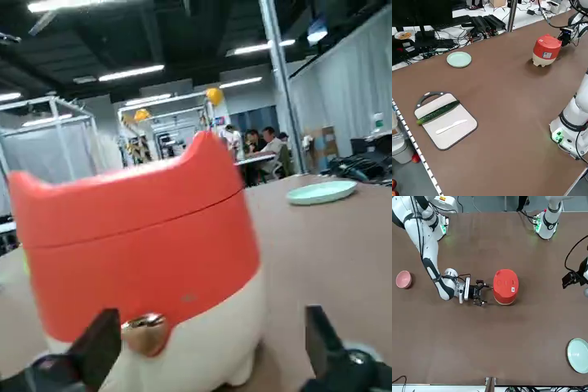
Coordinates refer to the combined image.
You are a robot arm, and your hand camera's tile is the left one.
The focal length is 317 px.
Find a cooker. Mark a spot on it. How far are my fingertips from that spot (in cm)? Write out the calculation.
Where the fingertips would meet: pixel (215, 308), depth ≈ 15.6 cm
Cooker: pixel (146, 270), depth ≈ 18.5 cm
Forward = object depth − fingertip depth = 18.5 − 15.6 = 2.9 cm
Right of the fingertips ≈ -4.2 cm
Down from the fingertips ≈ -1.2 cm
Total distance = √(forward² + right² + down²) = √(2.9² + (-4.2)² + (-1.2)²) = 5.2 cm
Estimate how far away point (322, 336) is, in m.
0.111
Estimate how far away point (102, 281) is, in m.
0.182
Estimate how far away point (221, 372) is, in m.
0.217
